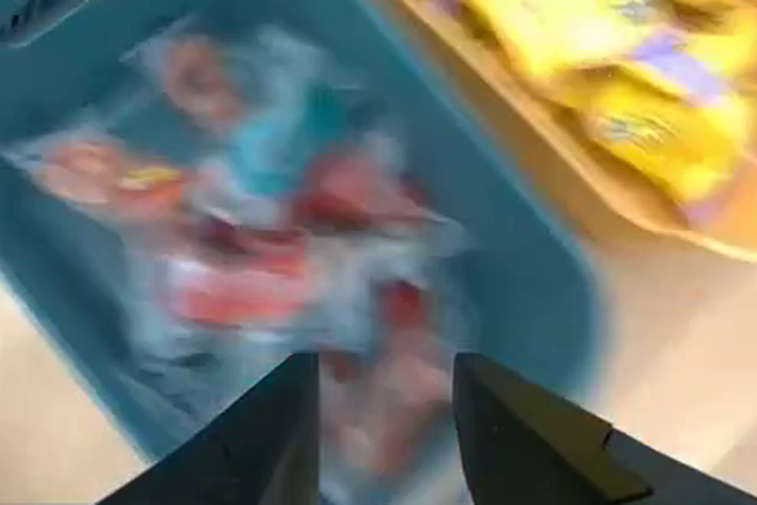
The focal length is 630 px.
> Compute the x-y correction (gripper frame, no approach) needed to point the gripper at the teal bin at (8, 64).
left by 11.7 cm, up by 5.1 cm
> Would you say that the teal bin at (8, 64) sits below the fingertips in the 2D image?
no
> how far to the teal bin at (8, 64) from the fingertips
17.0 cm
